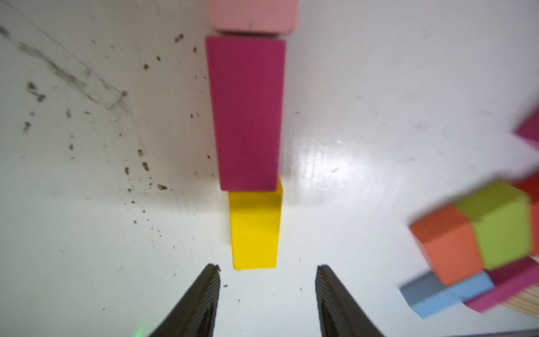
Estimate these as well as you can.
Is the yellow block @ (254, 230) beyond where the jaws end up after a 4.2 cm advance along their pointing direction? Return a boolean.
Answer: False
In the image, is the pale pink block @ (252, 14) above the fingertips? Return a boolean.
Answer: True.
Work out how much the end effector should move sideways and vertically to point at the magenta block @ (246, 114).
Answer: 0.9 cm left, 7.2 cm up.
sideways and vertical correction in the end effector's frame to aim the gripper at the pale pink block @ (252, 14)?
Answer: 0.5 cm left, 10.2 cm up.
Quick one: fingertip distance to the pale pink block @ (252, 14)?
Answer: 10.3 cm.
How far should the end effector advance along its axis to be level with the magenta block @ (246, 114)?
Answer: 1.5 cm.
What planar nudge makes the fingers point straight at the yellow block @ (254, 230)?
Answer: 0.8 cm left, 1.1 cm up.
